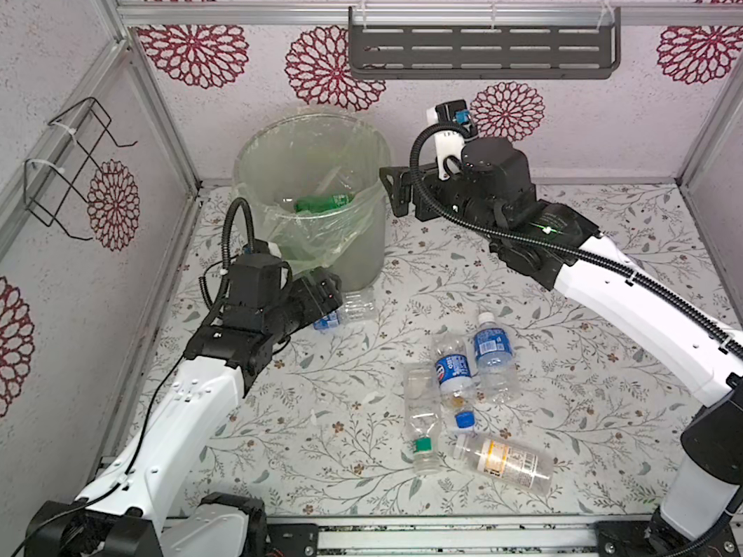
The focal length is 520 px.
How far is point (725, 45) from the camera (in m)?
1.022
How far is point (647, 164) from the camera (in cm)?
125.4
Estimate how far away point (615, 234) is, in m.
1.145
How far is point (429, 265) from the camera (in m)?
1.084
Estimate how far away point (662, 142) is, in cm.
120.8
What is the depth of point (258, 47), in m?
1.010
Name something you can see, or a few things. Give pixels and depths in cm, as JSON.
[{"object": "Pocari bottle white cap", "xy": [494, 363], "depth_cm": 87.8}, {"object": "clear bottle green cap", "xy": [418, 382], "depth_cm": 91.4}, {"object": "Pocari bottle blue cap", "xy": [452, 361], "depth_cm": 88.8}]
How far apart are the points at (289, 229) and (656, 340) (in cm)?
53.5
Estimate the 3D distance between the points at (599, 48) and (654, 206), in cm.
41.9
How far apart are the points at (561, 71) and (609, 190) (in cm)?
39.3
